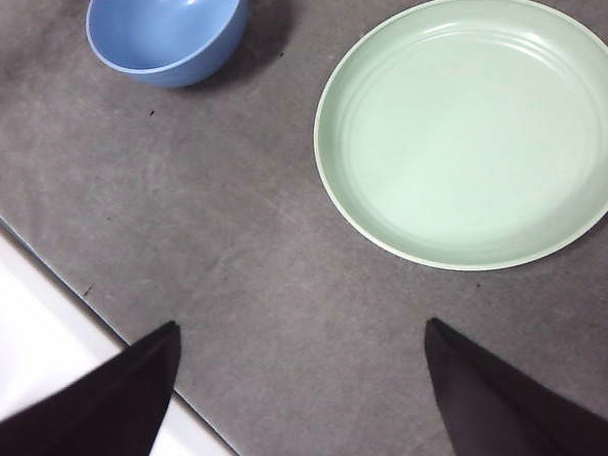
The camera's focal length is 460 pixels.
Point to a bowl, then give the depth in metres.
168,26, 0.422 m

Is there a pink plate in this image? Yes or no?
no

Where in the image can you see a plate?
472,130

